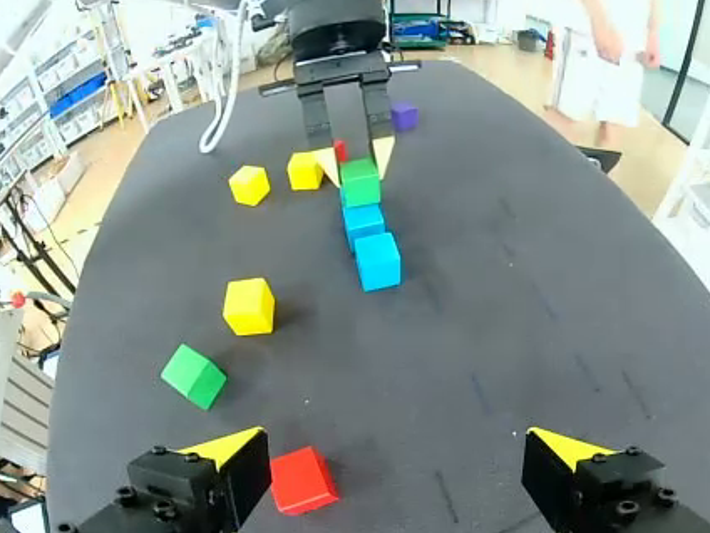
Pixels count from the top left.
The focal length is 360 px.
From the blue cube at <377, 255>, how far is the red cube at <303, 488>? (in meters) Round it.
Approximately 0.17 m.
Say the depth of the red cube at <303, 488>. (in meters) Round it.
Roughly 0.16 m from the viewpoint.
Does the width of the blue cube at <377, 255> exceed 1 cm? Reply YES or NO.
YES.
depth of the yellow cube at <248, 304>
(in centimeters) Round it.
That's 23 cm.
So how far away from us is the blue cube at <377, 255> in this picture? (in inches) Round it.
About 10 in from the camera.
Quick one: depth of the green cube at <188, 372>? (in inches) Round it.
8 in from the camera.
